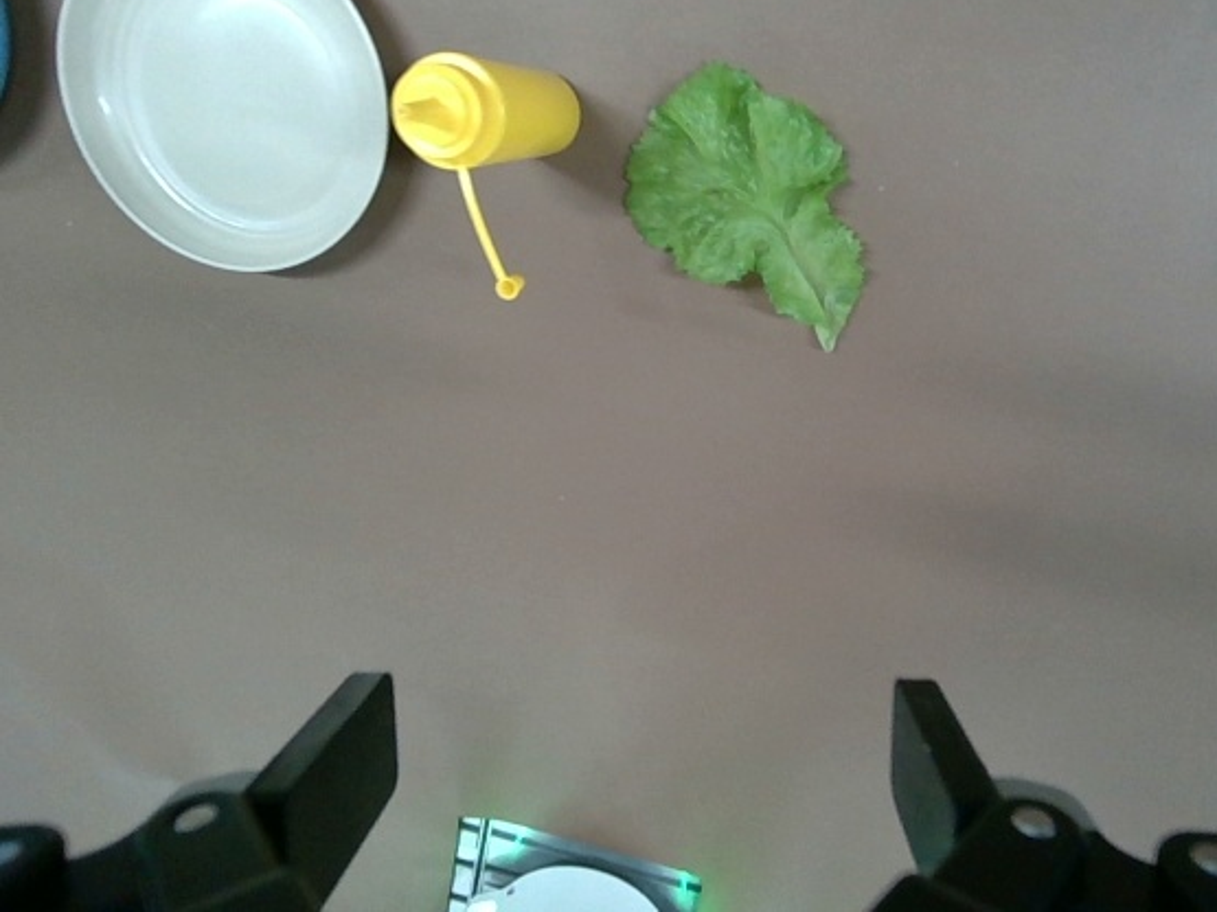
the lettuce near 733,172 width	13.9 centimetres.
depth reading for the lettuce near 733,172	47.4 centimetres.
